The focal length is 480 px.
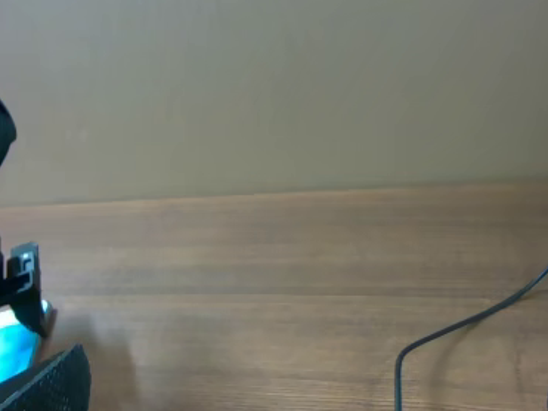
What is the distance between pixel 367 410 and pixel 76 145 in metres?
0.563

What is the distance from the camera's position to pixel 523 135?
0.544 m

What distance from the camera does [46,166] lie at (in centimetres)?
73.0

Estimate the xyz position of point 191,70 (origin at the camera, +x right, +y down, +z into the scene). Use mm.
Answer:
(-102, -169, 609)

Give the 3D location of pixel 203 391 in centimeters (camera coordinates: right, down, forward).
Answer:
(-5.0, 13.2, 35.0)

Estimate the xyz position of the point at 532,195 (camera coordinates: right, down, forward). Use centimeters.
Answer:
(29.6, -1.1, 52.2)

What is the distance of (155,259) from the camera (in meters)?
0.542

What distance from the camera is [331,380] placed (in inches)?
13.23

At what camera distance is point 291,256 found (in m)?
0.495

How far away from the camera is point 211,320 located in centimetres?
42.4

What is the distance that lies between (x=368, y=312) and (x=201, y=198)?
0.346 m

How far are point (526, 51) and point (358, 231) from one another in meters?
0.274

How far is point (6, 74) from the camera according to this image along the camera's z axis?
676 mm

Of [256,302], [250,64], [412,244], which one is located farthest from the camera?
[250,64]

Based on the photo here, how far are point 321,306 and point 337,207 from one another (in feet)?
0.629

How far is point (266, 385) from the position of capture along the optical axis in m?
0.344

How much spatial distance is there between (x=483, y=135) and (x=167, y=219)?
409 mm

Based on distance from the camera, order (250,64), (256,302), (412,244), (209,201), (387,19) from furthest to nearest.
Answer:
(209,201) > (250,64) > (387,19) > (412,244) > (256,302)

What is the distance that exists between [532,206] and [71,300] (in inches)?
19.34

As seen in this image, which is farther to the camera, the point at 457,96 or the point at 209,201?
the point at 209,201

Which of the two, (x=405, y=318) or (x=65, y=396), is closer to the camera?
(x=65, y=396)

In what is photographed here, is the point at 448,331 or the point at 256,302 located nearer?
the point at 448,331

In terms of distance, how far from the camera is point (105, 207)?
2.314 ft
